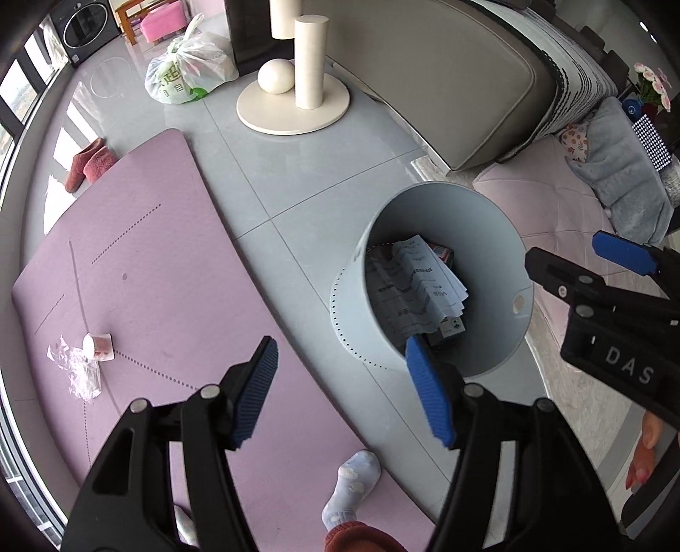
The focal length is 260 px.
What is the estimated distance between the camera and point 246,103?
60.0 cm

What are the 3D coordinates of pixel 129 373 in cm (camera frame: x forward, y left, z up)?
(41.7, 48.4, -22.5)

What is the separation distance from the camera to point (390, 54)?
0.432 m

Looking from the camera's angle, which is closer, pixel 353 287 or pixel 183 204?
pixel 353 287

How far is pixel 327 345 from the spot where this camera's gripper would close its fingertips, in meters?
0.377

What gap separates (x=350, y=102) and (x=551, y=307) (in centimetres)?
80.8

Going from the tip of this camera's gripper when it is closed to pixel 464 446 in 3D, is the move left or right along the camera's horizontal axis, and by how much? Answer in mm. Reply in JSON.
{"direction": "right", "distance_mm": 32}

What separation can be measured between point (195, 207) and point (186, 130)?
31.1 centimetres

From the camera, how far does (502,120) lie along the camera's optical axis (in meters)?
0.340

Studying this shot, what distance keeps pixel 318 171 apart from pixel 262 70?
0.363 metres

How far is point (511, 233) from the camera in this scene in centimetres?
27.7

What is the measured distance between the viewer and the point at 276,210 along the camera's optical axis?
1.804 feet

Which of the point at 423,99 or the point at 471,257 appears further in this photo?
the point at 423,99

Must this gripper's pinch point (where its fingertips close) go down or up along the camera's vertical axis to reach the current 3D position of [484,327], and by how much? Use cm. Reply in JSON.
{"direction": "down", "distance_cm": 4.4}

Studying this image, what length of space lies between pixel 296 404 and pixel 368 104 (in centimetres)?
80.7

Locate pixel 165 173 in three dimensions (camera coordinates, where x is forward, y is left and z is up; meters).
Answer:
(0.534, 0.463, 0.267)

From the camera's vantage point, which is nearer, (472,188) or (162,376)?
(162,376)

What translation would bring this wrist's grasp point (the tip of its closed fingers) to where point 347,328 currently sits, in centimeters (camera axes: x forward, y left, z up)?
(25.7, -0.9, -4.5)

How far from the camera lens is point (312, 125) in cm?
60.0

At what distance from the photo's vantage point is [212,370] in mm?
448

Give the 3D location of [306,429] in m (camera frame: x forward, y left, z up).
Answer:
(0.439, 0.068, -0.300)

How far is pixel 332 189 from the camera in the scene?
57.6 centimetres

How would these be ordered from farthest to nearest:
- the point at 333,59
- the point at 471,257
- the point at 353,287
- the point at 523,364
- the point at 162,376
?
the point at 333,59 → the point at 523,364 → the point at 162,376 → the point at 471,257 → the point at 353,287

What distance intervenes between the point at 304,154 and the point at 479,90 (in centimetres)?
43.1

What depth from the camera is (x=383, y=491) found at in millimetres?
414

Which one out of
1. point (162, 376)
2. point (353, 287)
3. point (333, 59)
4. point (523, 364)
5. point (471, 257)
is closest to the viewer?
point (353, 287)

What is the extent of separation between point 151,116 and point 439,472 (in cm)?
135.8
